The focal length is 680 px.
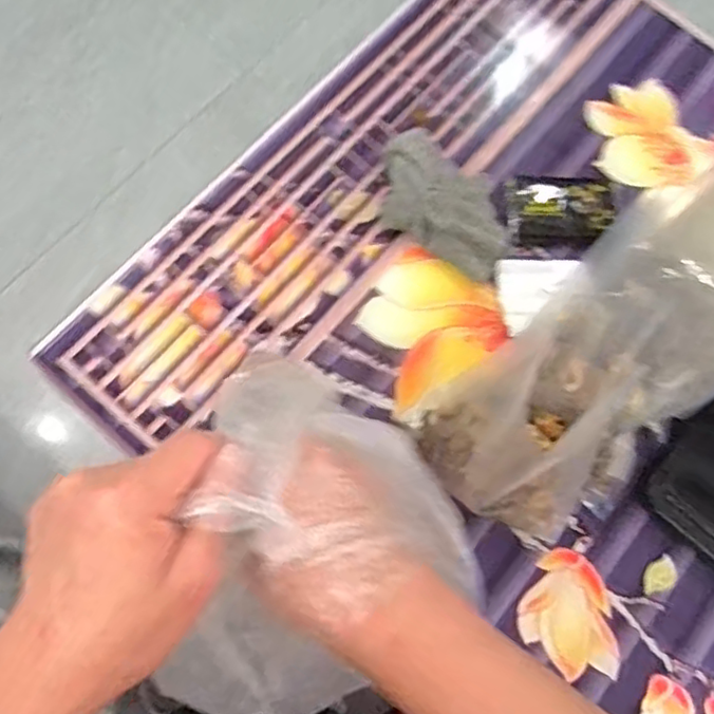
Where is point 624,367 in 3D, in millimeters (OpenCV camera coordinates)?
(215, 8, 547)

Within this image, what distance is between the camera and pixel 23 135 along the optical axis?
1.460 meters

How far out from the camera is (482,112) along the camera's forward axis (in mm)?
757

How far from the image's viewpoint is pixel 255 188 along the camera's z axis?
0.713 m

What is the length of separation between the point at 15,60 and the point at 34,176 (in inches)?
11.40

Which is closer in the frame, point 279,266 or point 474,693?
point 474,693

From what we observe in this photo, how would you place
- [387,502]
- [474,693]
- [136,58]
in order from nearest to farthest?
[474,693]
[387,502]
[136,58]

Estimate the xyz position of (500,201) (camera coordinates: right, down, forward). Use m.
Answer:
(0.149, -0.162, 0.709)

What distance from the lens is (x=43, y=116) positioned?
1474mm

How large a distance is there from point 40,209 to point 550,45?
108.6 centimetres

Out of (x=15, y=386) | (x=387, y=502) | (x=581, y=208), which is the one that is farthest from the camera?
(x=15, y=386)

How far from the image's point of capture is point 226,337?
667mm

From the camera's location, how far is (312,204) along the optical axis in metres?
0.714

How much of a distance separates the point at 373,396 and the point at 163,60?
117.0cm

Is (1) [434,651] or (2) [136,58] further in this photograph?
(2) [136,58]

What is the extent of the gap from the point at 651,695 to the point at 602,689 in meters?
0.043

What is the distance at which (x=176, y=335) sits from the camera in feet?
2.177

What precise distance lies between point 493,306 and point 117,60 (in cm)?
121.1

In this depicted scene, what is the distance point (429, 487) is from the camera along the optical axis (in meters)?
0.371

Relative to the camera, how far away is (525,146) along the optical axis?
747mm

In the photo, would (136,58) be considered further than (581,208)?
Yes

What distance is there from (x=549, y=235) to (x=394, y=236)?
16.0cm

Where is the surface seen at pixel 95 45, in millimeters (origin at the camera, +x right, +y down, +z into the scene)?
(-581, -691, 1513)
